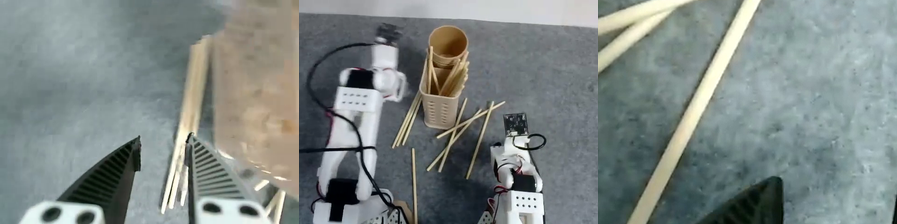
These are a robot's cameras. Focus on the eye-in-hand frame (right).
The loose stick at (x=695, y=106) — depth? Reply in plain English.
The camera depth at the loose stick at (x=695, y=106) is 0.159 meters.
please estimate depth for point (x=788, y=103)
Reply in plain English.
The distance between the lens and point (x=788, y=103) is 0.159 meters.
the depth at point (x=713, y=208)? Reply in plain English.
The distance between the lens and point (x=713, y=208) is 0.151 meters.
